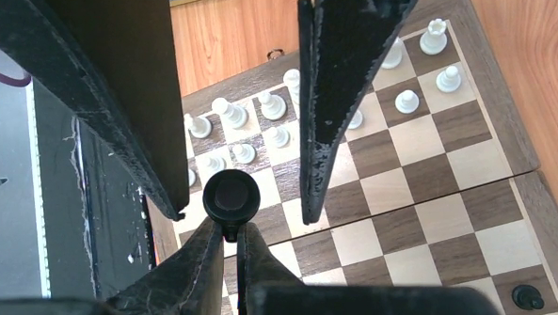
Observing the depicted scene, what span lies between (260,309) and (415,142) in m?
0.283

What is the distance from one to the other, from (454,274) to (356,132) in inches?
4.71

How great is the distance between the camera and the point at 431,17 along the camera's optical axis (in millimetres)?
310

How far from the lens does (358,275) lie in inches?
11.52

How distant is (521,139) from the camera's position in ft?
0.923

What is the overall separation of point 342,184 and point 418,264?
0.076 m

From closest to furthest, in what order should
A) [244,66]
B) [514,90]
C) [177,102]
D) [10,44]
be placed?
1. [10,44]
2. [177,102]
3. [514,90]
4. [244,66]

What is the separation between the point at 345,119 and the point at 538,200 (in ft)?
0.805

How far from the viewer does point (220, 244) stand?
0.113 metres

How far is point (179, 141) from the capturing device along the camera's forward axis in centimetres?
12.3

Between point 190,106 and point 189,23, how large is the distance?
0.095 metres

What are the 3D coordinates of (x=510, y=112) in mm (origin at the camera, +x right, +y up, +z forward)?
(155, 30, 286)

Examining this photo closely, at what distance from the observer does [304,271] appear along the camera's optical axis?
0.302 metres

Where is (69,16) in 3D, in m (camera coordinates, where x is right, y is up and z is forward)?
(-0.036, 0.024, 0.067)

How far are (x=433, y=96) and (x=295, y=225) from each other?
0.447 ft

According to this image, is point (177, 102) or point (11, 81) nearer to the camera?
point (177, 102)

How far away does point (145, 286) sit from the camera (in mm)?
82

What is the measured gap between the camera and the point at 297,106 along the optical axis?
1.065ft

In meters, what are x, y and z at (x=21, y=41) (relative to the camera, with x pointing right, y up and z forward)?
(-0.045, 0.020, 0.068)

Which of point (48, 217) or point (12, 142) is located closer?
point (48, 217)

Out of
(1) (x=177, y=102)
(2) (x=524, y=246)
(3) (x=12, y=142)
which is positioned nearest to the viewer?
(1) (x=177, y=102)

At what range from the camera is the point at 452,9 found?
307mm

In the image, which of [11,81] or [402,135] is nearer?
[402,135]
